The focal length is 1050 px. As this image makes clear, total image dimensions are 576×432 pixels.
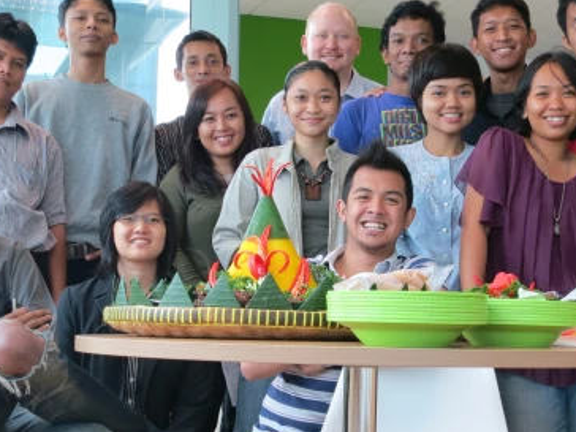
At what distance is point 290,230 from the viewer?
8.97 ft

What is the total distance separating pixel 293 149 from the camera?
2.83 m

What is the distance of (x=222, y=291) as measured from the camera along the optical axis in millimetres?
1398

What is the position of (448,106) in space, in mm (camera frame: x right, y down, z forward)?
(416, -282, 2723)

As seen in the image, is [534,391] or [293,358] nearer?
[293,358]

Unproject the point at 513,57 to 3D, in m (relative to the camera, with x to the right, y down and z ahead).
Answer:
(0.66, -0.46, 3.08)

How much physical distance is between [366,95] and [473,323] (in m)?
2.07

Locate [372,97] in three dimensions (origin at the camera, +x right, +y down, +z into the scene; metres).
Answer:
(0.26, -0.36, 3.24)

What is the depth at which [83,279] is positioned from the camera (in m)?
3.25

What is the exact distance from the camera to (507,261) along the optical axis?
244cm

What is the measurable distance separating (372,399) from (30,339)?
22.4 inches

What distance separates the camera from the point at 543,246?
7.89 ft

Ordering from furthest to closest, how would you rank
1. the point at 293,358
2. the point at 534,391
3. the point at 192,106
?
the point at 192,106 → the point at 534,391 → the point at 293,358

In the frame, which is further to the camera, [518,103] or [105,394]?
[518,103]

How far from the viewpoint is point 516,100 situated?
2.66m

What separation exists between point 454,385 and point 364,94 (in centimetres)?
149

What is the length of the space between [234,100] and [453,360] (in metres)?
1.87

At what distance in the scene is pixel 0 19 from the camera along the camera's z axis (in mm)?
3057

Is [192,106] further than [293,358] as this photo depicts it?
Yes

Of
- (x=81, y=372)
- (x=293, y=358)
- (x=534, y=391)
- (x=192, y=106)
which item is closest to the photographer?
(x=293, y=358)

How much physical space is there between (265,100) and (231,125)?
540cm

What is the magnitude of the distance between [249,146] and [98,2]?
2.57 feet

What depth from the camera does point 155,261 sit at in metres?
2.57
